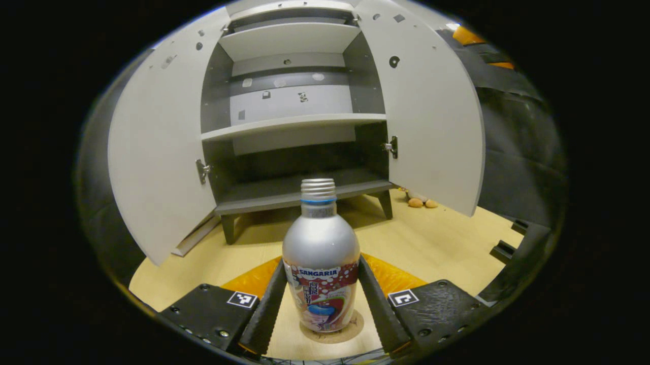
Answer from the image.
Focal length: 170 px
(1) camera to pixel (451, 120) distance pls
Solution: 17.1 cm
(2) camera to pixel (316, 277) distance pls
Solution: 8.7 cm
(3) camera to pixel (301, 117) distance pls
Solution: 30.1 cm
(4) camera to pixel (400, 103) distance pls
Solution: 27.5 cm
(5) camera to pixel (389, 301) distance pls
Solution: 6.2 cm
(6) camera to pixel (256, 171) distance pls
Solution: 53.7 cm
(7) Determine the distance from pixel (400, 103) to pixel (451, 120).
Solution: 13.8 cm
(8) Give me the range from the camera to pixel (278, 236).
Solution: 39.9 cm
